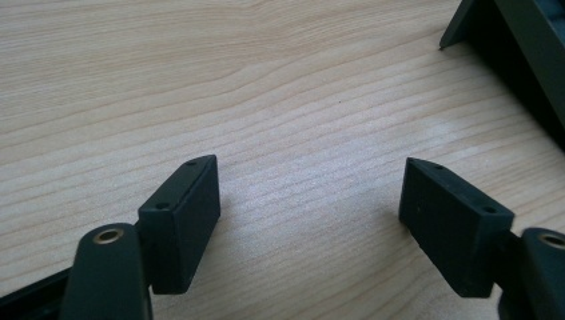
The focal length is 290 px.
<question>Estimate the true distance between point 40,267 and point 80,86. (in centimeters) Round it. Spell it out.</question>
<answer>Eight centimetres.</answer>
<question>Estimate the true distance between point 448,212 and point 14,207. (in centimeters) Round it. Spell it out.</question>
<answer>Fourteen centimetres.</answer>
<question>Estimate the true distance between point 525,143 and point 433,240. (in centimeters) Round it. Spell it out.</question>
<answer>Nine centimetres.</answer>
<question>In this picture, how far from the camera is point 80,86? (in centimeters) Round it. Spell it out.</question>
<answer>Thirteen centimetres.</answer>
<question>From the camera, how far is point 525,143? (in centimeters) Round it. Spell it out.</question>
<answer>Thirteen centimetres.</answer>
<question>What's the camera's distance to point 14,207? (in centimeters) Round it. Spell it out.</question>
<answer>Eleven centimetres.</answer>
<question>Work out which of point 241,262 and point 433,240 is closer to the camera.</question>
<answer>Point 433,240.</answer>
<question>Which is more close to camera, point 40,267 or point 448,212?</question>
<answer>Point 448,212.</answer>
